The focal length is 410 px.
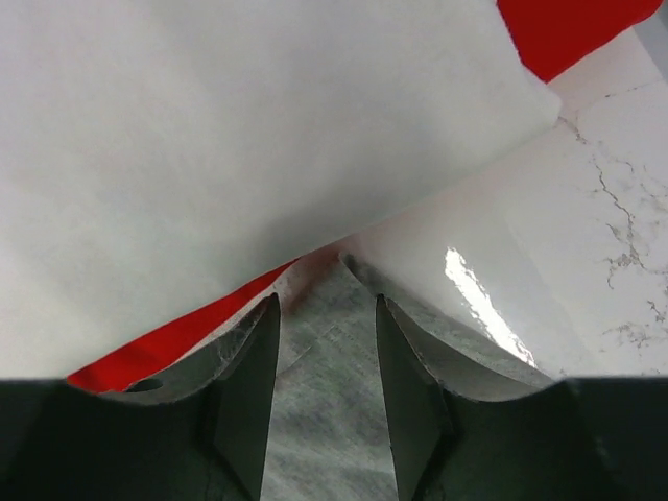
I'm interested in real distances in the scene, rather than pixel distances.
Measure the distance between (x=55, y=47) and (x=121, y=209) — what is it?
0.161ft

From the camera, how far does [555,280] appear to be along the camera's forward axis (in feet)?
0.497

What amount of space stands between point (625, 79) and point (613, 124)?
1.5 cm

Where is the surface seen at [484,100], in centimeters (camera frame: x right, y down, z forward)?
(3.9, -3.8, 10.3)

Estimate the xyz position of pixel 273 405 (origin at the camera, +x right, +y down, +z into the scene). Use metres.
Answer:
(-0.025, 0.067, 0.177)

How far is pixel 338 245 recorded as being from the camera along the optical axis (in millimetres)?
161

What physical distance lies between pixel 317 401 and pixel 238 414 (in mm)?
98

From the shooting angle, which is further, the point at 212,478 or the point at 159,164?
the point at 159,164

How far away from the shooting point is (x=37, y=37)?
0.378 ft

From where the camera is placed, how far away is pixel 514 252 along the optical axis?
152 mm

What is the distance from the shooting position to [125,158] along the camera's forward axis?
11.6 centimetres

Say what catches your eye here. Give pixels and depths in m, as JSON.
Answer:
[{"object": "red cotton t-shirt", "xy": [579, 27], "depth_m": 0.118}]

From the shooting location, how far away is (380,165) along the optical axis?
0.362 ft

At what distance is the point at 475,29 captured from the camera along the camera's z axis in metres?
0.102

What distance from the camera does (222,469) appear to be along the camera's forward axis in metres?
0.070

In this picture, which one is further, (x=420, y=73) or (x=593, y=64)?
(x=593, y=64)

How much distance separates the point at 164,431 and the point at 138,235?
0.276 ft
